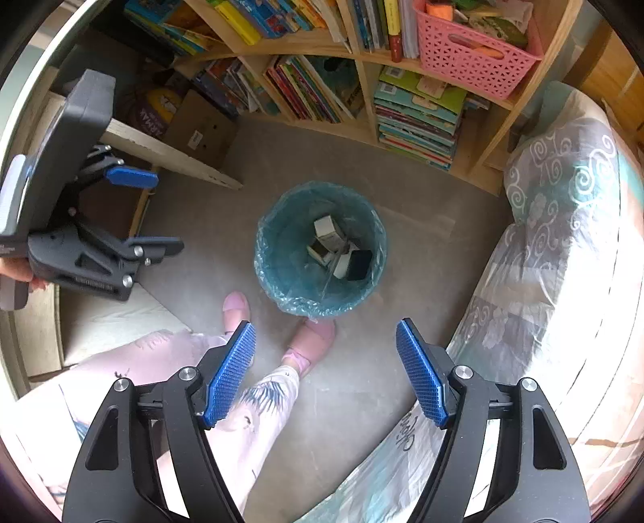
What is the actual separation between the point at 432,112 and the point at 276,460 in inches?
47.56

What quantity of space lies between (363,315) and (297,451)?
22.97 inches

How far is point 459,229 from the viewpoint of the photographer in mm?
618

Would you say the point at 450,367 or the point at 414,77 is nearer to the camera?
the point at 450,367

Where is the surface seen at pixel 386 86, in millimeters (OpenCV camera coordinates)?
(136, -388, 435)

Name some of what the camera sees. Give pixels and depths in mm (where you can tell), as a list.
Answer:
- teal plastic liner (321,250): 631 mm
- pink basket (475,56)

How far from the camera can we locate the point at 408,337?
98 millimetres

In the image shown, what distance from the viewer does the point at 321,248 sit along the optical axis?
2.065ft

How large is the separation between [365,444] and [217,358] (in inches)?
32.32

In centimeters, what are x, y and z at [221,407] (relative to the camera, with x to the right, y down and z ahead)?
(-3.6, 5.0, 6.9)

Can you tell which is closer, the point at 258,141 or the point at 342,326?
the point at 342,326

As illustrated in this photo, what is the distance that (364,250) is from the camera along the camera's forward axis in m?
0.604

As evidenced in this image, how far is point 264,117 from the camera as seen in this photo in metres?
0.757

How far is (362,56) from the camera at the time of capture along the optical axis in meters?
0.316

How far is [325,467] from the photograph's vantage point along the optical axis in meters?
0.672

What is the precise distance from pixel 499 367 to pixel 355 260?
16.68 inches

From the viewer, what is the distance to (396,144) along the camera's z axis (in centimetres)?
62.0

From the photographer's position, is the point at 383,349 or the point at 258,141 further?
the point at 258,141
